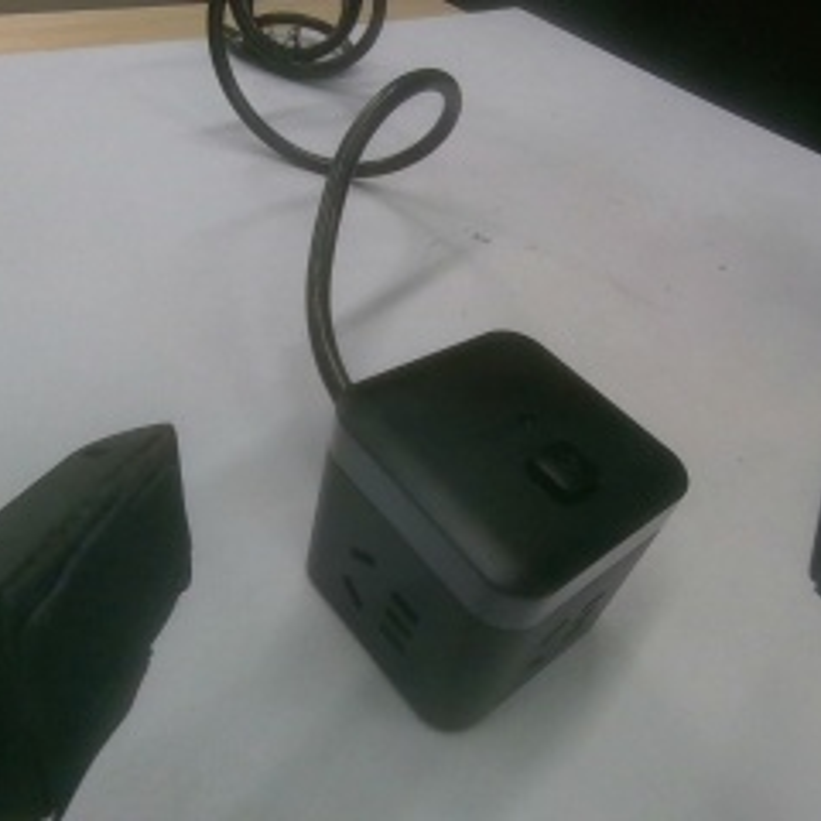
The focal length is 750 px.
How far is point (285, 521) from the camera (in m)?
0.197
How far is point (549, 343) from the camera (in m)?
0.281
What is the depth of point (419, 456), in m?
0.143
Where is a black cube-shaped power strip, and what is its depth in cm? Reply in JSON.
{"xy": [501, 487], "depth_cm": 14.1}
